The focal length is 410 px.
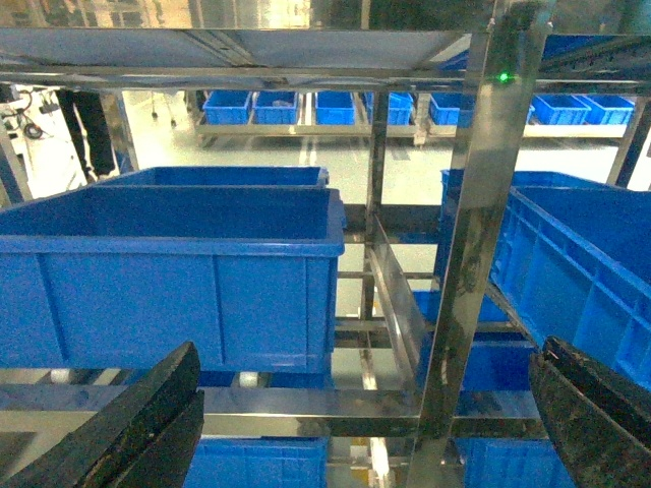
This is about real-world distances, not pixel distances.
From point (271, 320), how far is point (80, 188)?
0.53 metres

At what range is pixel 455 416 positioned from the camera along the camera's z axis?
1.503 feet

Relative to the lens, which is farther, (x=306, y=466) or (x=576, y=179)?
(x=576, y=179)

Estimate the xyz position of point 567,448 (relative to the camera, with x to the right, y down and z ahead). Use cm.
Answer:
(5.0, 4.2, 8.8)

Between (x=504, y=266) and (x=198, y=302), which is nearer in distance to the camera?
(x=198, y=302)

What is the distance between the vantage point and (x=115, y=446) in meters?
0.07

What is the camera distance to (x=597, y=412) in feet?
0.25

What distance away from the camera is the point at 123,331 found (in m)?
0.48

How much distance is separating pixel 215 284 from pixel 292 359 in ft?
0.43

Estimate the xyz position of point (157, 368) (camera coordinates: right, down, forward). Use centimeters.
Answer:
(-3.7, 2.4, 8.6)

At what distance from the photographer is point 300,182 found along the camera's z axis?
40.23 inches

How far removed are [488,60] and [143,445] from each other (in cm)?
28.3

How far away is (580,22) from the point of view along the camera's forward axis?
0.833 ft

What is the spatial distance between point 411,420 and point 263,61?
0.44 m

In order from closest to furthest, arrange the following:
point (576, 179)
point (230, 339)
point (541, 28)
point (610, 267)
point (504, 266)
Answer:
point (541, 28) → point (610, 267) → point (230, 339) → point (504, 266) → point (576, 179)

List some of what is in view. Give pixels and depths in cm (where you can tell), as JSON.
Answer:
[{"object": "dark blue ribbed crate", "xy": [173, 276], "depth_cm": 45.0}, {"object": "shiny stainless-steel shelf", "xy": [468, 244]}]

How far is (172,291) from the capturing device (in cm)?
45.8

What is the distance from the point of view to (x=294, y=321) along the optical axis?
473 mm
